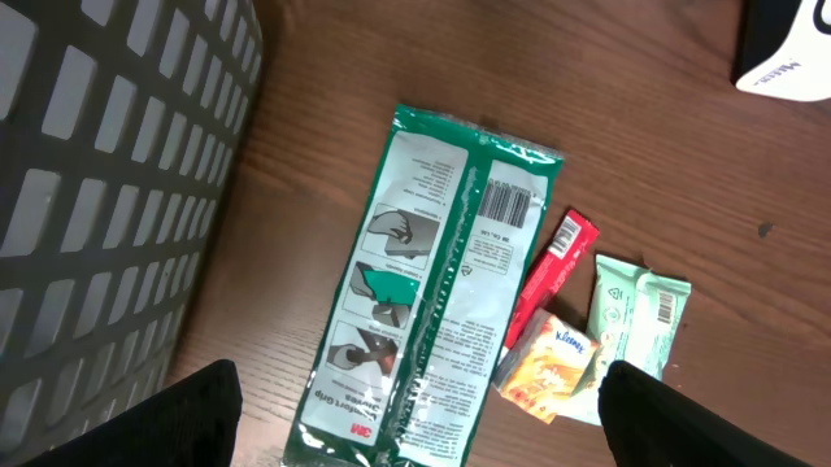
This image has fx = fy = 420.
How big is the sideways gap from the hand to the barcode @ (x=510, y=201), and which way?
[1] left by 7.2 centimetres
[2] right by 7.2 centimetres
2

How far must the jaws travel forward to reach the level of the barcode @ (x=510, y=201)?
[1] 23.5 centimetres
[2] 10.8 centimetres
1

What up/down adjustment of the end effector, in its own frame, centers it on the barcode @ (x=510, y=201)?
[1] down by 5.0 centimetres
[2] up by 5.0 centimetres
1

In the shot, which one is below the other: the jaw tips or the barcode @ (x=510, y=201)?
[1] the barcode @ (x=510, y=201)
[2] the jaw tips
2

